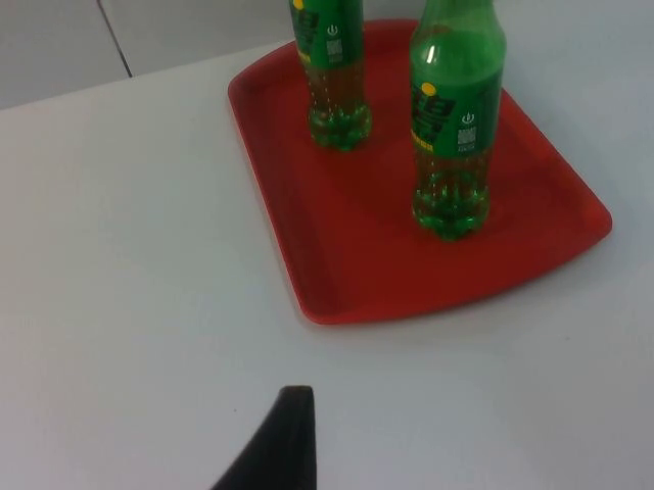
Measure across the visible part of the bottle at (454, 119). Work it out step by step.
True span ≈ 5.7 cm
Opposite edges: (412, 119), (497, 119)
Span in pixels = 497 - 412 = 85 px
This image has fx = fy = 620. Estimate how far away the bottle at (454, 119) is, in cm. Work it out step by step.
Distance from the camera = focal length · true span / span in pixels = 620 · 5.7 / 85 = 41.6 cm
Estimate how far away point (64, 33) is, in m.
0.66
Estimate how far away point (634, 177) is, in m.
0.54
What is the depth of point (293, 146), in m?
0.61
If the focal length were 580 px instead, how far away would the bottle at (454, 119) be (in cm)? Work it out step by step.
Distance from the camera = focal length · true span / span in pixels = 580 · 5.7 / 85 = 38.9 cm
